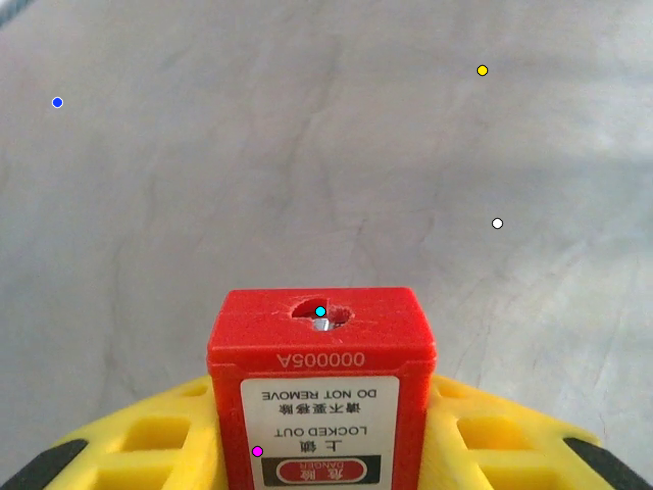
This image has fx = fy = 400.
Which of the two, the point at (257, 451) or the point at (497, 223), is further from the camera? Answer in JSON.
{"answer": "point at (497, 223)"}
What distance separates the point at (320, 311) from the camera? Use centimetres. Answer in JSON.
{"answer_cm": 7.8}
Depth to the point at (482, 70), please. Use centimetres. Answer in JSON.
{"answer_cm": 35.7}
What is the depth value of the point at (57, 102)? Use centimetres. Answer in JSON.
{"answer_cm": 36.8}
